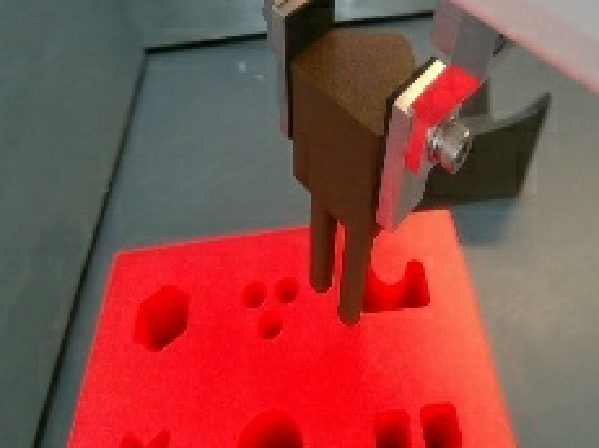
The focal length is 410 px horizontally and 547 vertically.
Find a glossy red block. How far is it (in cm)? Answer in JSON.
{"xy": [213, 361], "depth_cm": 23.0}
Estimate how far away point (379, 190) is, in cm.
13.0
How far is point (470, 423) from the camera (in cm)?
20.3
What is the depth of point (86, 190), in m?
0.348
